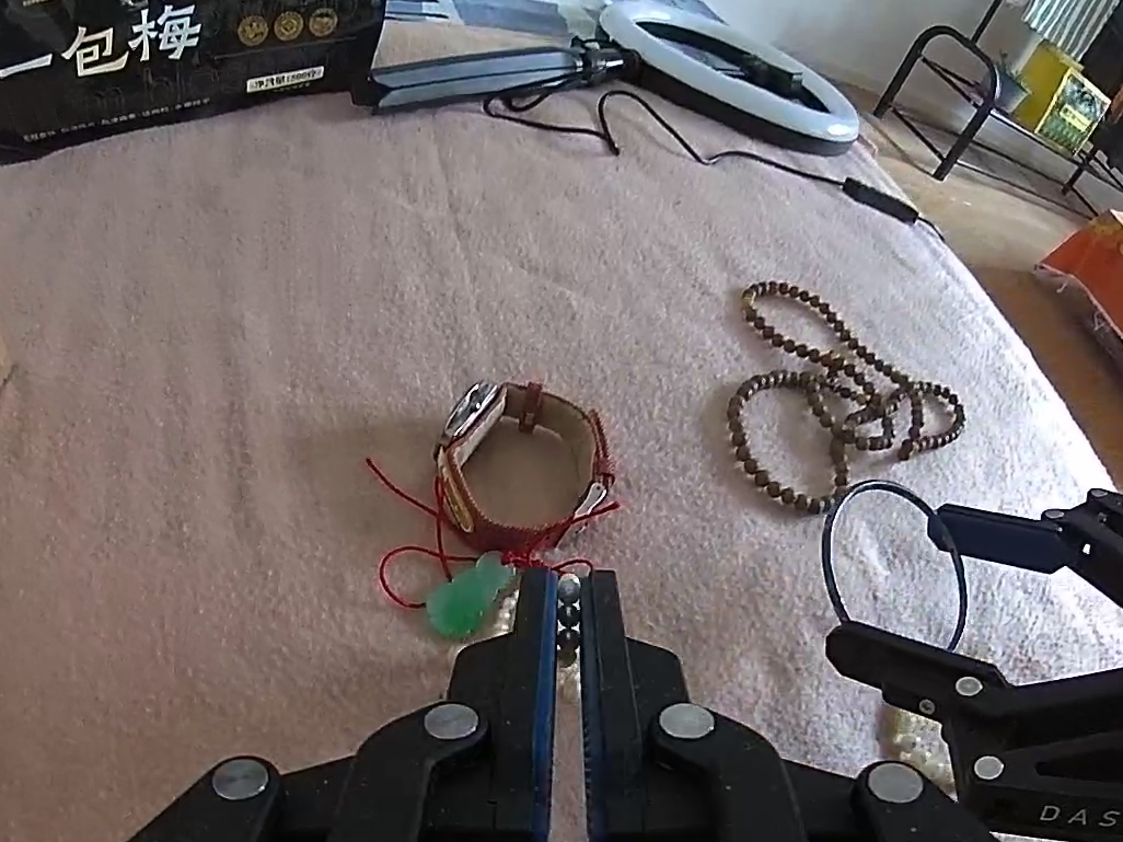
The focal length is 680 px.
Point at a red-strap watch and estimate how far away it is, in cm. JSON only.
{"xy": [490, 401], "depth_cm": 22.2}
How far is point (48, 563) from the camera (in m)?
0.156
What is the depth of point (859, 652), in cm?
16.8
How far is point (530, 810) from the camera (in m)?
0.063
